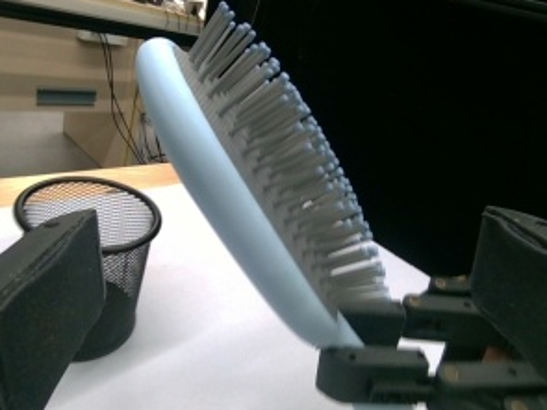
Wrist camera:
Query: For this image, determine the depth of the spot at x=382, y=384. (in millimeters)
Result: 155
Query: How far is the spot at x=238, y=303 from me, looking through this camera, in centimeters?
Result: 37
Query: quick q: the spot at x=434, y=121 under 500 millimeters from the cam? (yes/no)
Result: no
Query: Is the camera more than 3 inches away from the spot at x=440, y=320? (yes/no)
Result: yes
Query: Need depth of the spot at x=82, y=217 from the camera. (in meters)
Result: 0.08
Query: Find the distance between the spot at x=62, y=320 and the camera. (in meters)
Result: 0.07
